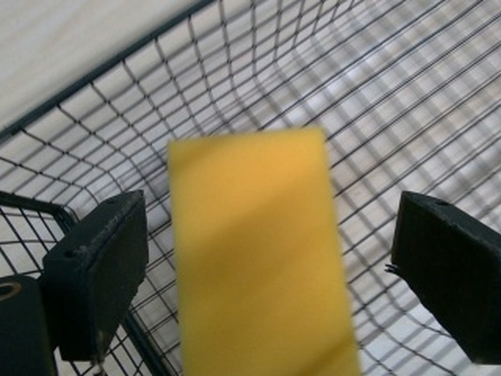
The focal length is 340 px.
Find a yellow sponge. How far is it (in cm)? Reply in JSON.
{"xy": [265, 317], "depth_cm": 13.2}
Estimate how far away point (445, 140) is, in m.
0.175
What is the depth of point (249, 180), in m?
0.142
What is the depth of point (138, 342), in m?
0.165
